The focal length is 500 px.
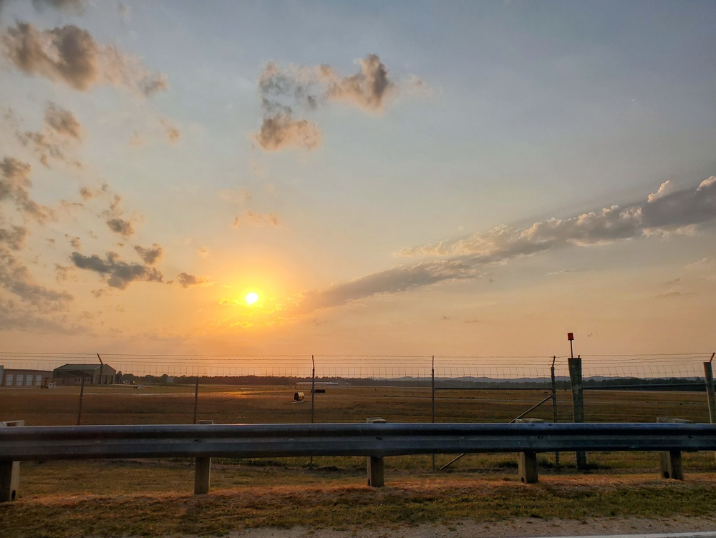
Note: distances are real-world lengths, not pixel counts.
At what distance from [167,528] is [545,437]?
4.91m

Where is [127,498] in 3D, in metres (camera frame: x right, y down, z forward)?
(-2.78, 2.77, 6.07)

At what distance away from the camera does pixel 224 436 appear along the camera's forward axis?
20.2 feet

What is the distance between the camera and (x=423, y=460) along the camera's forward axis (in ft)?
44.8

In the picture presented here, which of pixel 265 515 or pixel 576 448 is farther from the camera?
pixel 576 448

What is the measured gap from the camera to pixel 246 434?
6.19 metres

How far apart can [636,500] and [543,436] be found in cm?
127

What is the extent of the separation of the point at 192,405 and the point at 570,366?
110 ft

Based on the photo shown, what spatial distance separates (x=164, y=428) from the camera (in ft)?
20.1

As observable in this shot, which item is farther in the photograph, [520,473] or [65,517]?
[520,473]

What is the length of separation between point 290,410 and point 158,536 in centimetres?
3156

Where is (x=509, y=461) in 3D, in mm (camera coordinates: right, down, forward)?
(3886, 4933, 12891)

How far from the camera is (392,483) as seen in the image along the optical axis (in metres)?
7.11

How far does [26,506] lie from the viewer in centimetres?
570

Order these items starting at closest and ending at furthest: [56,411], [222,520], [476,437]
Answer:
1. [222,520]
2. [476,437]
3. [56,411]

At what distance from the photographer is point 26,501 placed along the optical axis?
5.98 m

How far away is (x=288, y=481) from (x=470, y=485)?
4.48 meters

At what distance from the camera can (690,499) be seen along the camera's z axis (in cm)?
627

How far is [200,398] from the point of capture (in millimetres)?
51625

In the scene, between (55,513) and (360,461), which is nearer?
(55,513)

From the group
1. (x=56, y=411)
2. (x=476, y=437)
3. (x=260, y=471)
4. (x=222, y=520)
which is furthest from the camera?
(x=56, y=411)

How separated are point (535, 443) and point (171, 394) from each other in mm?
56380

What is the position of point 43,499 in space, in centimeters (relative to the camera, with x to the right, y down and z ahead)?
(-384, 281, 614)
